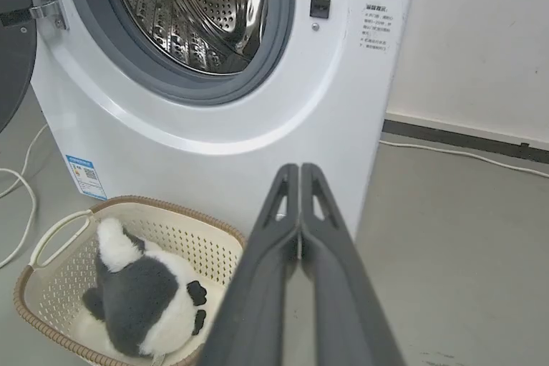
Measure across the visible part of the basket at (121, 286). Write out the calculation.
Actual size ≈ 25.7 cm
Opposite edges: (88, 362), (159, 201)
Size in the image = √((159 − 88)² + (362 − 201)²) = 176 px
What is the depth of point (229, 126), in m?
0.542
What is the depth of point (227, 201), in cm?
62.3
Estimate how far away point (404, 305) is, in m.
0.634
